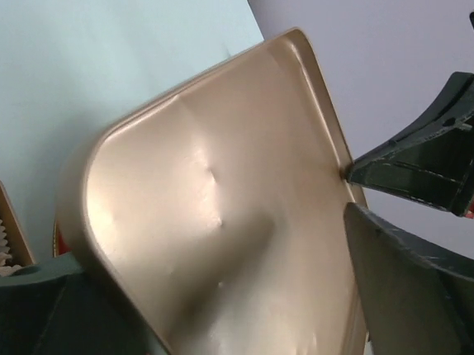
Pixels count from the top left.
Would the lid located at (219, 203) be too far away for the gripper fingertips to reach if they can move at most 6 centimeters in a straight line?
a) Yes
b) No
Answer:
b
select one, left or right: which side of the pale paper cup located at (4, 240) is the lid located at (219, 203) on in the picture?
a) right
b) left
Answer:
a
Does sliding the lid located at (219, 203) across to the pale paper cup located at (4, 240) bring it closer to the camera or take it farther from the camera?
a) closer
b) farther
Answer:
b
